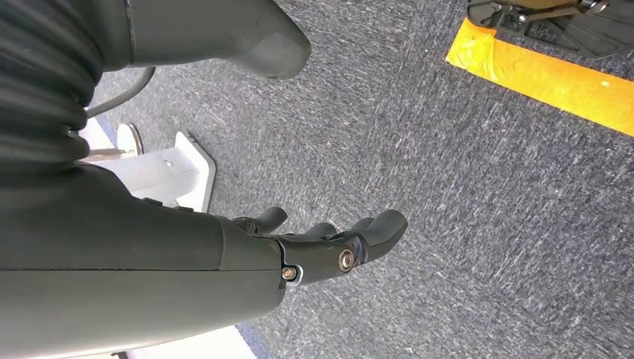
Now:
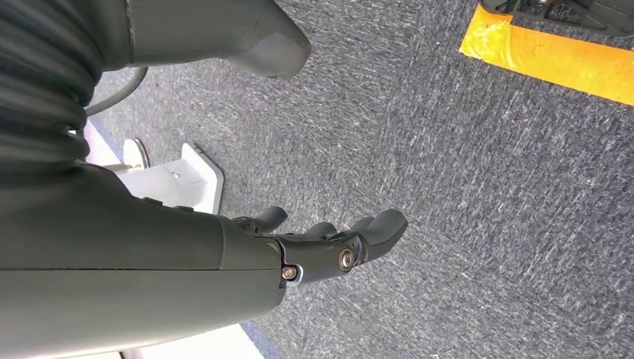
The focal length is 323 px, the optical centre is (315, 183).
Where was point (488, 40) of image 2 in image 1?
[473, 51]
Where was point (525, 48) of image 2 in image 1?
[507, 61]
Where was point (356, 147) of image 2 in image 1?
[344, 146]
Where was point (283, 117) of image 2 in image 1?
[276, 112]
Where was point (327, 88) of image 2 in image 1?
[320, 87]
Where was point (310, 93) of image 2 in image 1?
[303, 91]
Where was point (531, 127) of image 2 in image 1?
[507, 137]
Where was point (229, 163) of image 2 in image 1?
[221, 154]
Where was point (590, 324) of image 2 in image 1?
[550, 325]
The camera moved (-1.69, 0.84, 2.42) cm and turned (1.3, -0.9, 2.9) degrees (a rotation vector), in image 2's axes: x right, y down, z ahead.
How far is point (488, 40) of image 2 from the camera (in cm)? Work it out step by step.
Match in image 1: (473, 51)
Lens distortion: small
With the camera's turn undone = (473, 51) rotated by (-1.3, 0.9, -2.9) degrees = (471, 51)
Shift in x = 471 - 488 = -17 px
Pixels from centre = 471 - 315 = 156 px
Depth = (focal length × move right - pixels from centre × move ahead) / shift = (323 × (-1.69) - 156 × 2.42) / (-17) = (-545.87 - 377.52) / (-17) = -923.39 / (-17) = 54.3 cm
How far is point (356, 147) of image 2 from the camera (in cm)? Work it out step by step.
Match in image 1: (344, 146)
Lens distortion: small
With the camera's turn undone = (344, 146) rotated by (-1.3, 0.9, -2.9) degrees = (347, 152)
Shift in x = 347 - 356 = -9 px, too small to triangulate
Estimated depth ≈ 77.0 cm
